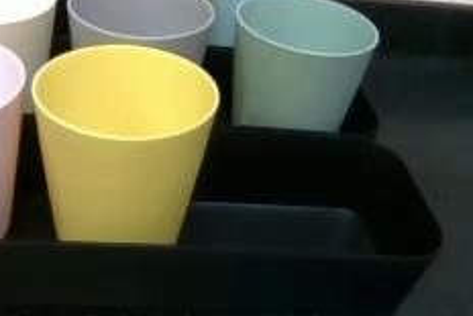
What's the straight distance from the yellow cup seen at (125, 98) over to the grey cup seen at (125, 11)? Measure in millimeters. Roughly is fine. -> 92 millimetres
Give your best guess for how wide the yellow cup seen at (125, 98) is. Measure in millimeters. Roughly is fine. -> 62 millimetres
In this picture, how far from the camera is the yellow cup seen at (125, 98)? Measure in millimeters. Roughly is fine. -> 293 millimetres
